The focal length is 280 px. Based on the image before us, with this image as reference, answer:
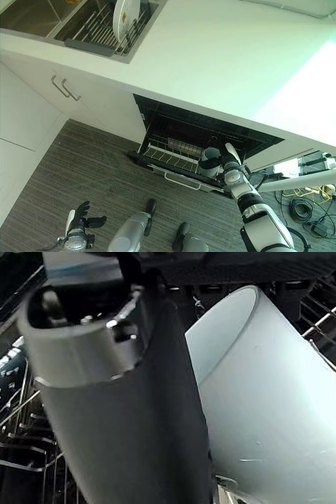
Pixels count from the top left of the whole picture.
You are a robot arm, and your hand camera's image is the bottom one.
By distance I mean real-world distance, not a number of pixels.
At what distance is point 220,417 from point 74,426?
1.84 inches

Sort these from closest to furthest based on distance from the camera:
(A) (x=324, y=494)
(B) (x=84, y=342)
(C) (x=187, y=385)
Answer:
(B) (x=84, y=342)
(C) (x=187, y=385)
(A) (x=324, y=494)

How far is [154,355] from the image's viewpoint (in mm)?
65

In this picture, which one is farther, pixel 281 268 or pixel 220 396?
pixel 220 396

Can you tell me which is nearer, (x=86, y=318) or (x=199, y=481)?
(x=86, y=318)

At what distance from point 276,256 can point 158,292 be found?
0.03 m

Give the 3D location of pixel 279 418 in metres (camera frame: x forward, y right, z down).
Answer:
(0.094, 0.038, 0.014)

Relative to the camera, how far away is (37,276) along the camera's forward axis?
0.18 meters

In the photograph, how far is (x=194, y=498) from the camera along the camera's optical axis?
0.287 ft

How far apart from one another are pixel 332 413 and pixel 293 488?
0.03m

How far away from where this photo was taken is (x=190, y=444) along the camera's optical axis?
0.08m

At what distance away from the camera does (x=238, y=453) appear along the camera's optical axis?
99mm

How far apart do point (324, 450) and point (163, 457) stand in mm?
61

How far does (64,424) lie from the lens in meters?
0.07

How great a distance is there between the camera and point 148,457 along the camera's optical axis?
0.241 feet

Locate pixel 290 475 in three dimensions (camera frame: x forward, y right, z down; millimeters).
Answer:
(102, 45, 36)

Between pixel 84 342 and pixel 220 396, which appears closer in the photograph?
pixel 84 342

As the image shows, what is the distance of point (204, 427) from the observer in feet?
0.29

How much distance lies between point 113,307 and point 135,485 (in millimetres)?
46

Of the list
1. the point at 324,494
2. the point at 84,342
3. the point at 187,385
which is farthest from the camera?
the point at 324,494

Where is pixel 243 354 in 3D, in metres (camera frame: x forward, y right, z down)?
(0.091, 0.025, -0.008)

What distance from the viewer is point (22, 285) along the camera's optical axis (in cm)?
18.1

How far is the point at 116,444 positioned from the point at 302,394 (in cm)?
6.3
